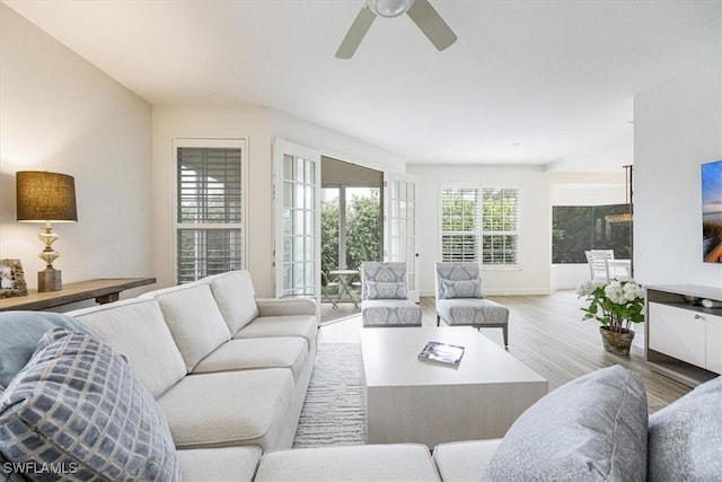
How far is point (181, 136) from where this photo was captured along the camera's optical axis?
3.88 meters

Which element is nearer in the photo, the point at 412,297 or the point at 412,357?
the point at 412,357

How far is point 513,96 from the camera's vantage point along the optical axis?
3549mm

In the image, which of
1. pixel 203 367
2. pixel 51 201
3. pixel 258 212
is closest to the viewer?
pixel 203 367

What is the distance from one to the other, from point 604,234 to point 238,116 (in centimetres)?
805

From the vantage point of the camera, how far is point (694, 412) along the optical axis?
61 centimetres

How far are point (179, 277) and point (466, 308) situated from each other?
3.15m

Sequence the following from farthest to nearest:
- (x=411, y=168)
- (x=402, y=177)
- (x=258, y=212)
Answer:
(x=411, y=168)
(x=402, y=177)
(x=258, y=212)

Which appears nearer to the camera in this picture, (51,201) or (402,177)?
(51,201)

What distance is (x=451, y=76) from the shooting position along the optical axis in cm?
312

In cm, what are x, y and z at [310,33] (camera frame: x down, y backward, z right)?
(-145, -246, -35)

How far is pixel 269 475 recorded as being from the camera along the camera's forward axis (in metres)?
1.05

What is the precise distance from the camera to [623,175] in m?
7.02

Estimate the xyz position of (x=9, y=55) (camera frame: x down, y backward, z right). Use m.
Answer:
(-1.18, -2.23, -2.24)

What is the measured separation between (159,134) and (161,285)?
5.46 ft

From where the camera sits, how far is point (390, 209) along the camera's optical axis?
5.61 metres

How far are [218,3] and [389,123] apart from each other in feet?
8.45

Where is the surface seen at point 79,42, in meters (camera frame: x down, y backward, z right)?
(-1.47, -2.60, -2.09)

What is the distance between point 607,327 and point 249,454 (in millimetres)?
3685

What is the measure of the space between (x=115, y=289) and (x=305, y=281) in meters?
2.04

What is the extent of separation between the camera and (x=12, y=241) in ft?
7.71

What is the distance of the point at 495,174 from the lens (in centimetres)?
703

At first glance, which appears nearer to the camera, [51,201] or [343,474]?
[343,474]
